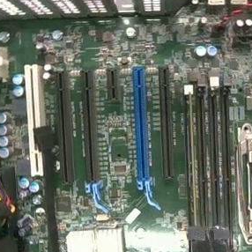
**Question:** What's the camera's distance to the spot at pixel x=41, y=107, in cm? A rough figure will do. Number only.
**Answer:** 29

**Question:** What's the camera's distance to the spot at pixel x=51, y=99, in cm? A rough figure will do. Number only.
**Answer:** 29

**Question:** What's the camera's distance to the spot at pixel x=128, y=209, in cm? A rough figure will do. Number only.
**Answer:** 29

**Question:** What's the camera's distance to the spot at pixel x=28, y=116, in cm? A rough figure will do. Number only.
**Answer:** 28

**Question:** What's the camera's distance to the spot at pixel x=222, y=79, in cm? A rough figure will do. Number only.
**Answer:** 28

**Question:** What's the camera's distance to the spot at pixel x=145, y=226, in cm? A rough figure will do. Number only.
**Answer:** 29

